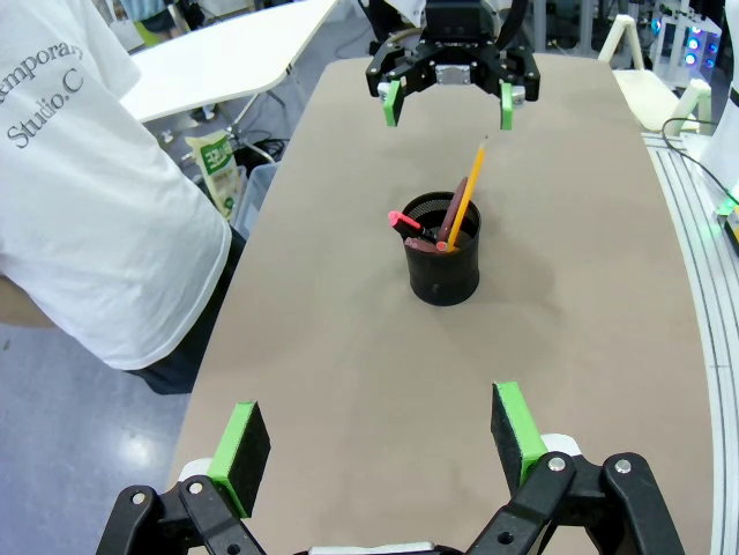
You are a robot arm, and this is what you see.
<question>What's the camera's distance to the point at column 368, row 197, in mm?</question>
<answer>586 mm</answer>
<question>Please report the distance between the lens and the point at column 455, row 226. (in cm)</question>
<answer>39.3 cm</answer>
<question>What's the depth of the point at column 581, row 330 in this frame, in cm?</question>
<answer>42.1 cm</answer>
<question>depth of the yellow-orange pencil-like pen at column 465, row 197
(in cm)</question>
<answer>39.7 cm</answer>
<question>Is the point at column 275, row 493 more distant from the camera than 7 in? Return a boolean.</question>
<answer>true</answer>
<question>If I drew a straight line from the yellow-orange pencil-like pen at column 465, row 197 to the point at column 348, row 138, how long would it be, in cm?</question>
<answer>34.3 cm</answer>
